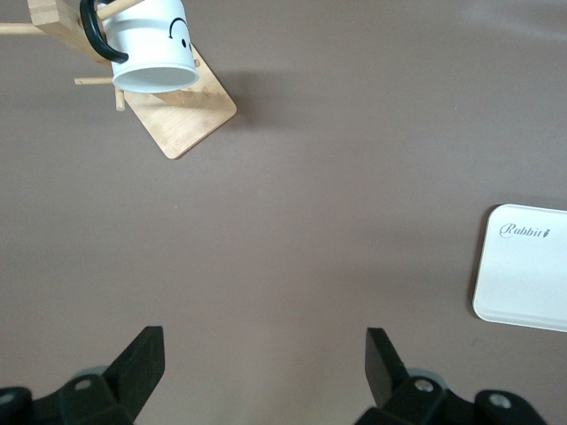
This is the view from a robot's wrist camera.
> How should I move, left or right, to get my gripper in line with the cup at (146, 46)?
left
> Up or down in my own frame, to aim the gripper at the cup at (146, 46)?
up
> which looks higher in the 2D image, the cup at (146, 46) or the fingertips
the cup at (146, 46)
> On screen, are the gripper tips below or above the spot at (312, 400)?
above
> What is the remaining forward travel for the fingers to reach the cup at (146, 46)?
approx. 0.206 m
